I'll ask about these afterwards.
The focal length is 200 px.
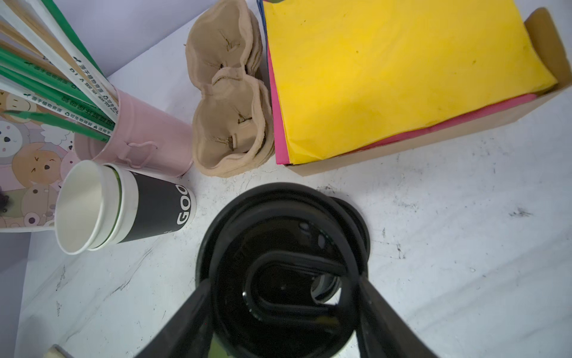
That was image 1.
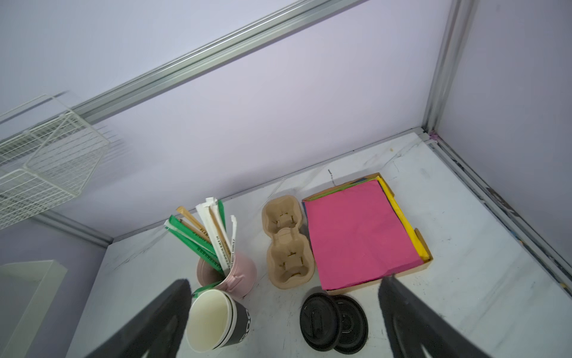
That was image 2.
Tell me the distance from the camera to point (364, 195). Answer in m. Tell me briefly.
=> Point (364, 195) sits about 0.485 m away.
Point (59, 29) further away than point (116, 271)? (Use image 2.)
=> No.
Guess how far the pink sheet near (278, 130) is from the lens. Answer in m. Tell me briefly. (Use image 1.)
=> Approximately 0.207 m.
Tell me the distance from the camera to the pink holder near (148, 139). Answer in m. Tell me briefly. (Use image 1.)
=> About 0.253 m from the camera.
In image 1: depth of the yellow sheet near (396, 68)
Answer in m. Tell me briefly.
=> The camera is 0.178 m from the yellow sheet near (396, 68).
